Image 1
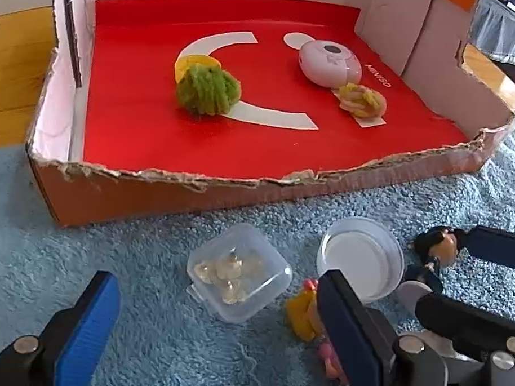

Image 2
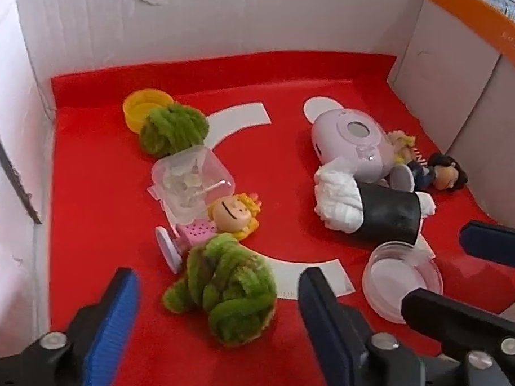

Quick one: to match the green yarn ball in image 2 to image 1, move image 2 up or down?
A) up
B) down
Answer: A
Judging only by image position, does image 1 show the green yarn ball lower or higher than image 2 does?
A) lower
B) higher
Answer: B
